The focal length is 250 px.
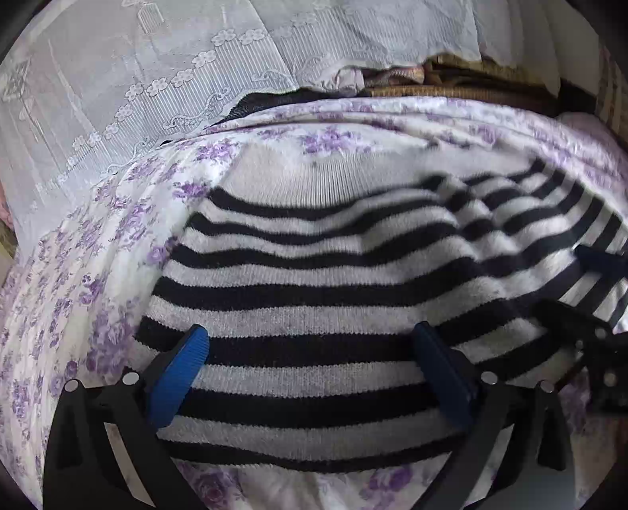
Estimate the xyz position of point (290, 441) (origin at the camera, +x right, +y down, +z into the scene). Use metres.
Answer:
(-0.009, 0.075, 0.077)

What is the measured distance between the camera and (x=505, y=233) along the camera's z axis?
12.2cm

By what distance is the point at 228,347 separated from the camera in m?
0.104

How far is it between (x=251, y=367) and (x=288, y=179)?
0.151 m

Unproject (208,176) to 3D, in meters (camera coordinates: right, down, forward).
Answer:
(-0.126, -0.095, 0.266)

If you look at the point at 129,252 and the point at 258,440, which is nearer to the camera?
the point at 258,440

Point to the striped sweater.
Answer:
(312, 284)

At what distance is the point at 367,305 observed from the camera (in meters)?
0.115

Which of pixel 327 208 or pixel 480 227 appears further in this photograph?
pixel 327 208

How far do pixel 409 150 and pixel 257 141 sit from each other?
20.5 cm

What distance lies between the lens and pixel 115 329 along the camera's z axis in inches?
4.98

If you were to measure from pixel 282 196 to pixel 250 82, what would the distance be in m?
0.400

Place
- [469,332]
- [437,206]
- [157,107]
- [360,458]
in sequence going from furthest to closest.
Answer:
1. [157,107]
2. [437,206]
3. [469,332]
4. [360,458]

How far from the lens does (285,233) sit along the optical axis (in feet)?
0.563

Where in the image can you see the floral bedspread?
(73, 276)

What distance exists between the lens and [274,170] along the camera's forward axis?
0.196m

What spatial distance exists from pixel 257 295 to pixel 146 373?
0.069m

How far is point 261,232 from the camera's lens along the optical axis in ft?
0.548

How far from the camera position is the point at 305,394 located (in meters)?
0.089
